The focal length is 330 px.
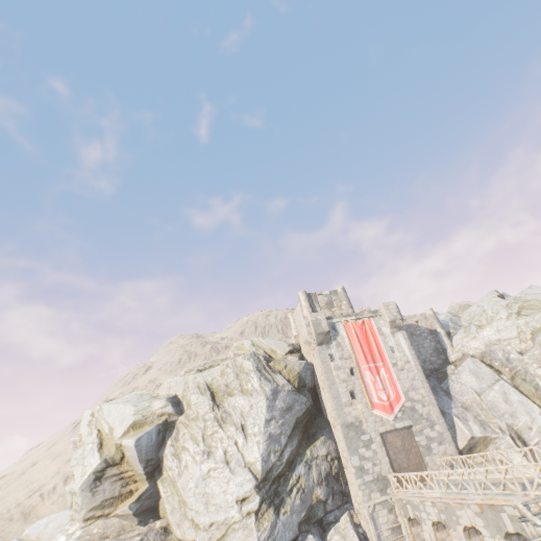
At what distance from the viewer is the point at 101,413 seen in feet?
96.8

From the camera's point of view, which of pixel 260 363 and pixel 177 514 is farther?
pixel 260 363

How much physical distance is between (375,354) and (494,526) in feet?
48.8

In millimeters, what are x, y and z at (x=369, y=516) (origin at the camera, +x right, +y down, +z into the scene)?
(6903, 17186, 21899)

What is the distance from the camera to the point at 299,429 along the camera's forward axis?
25.9m

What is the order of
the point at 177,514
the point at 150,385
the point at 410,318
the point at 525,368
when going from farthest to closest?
the point at 150,385, the point at 410,318, the point at 525,368, the point at 177,514

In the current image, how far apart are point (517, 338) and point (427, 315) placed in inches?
330

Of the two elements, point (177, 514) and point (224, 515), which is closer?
point (224, 515)

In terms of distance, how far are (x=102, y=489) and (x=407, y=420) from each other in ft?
77.8

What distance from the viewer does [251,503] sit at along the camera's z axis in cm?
2089

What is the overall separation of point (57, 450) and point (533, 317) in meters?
73.4

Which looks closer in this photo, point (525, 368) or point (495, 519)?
point (495, 519)

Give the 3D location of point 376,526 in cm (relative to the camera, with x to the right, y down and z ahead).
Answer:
(738, 1786, 2178)

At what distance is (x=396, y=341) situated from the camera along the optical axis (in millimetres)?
29935

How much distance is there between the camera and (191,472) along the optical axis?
23.3 m

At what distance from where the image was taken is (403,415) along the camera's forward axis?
26.3m

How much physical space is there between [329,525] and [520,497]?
577 inches

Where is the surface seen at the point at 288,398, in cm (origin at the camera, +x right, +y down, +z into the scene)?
(154, 1062, 2650)

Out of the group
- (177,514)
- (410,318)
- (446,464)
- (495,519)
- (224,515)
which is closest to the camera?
(495,519)

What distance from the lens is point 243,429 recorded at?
79.3ft

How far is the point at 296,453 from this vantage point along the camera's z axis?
24.6 meters

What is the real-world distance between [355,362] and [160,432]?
659 inches

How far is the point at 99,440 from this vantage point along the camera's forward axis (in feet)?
88.7
